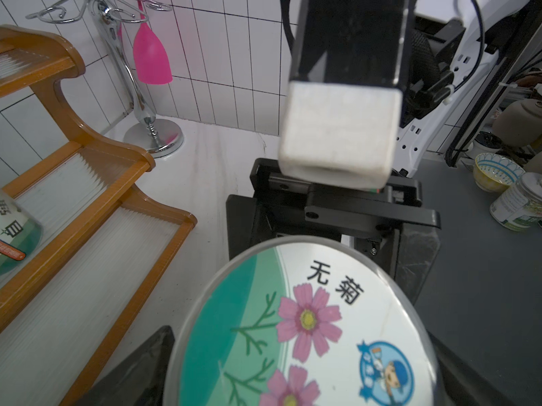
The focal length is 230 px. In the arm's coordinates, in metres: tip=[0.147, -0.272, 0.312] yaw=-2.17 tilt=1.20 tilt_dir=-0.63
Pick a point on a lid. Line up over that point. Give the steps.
Lid: pixel (324, 316)
Spot straight below the gripper: (271, 394)
Error right in the image ≈ 0.009 m
Error up in the image ≈ -0.005 m (measured in the arm's xy plane; from this camera angle, the point appears above the landing spot)
Image right, in the arm's axes = (cos(yaw), sin(yaw)) = (cos(-2.17), sin(-2.17)) = (-0.564, -0.826)
Image up, in the arm's axes = (-sin(yaw), cos(yaw)) = (0.826, -0.564)
Move = error right × image right + error up × image up = 0.009 × (-0.564, -0.826) + (-0.005) × (0.826, -0.564) = (-0.009, -0.005) m
Target = tip + move = (0.147, -0.272) + (-0.009, -0.005) = (0.138, -0.277) m
Length of the move = √((-0.009)² + (-0.005)²) = 0.010 m
Lined up before moving (within 0.02 m)? 0.010 < 0.02, so yes
